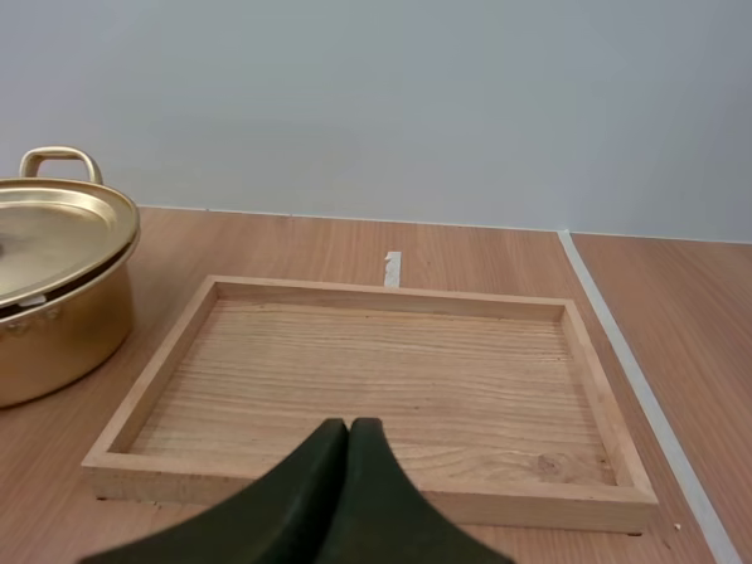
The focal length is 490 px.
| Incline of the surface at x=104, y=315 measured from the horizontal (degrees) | 77 |
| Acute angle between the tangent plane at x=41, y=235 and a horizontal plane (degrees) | 9 |
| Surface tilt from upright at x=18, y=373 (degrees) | 13 |
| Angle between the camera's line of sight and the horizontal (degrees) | 34 |
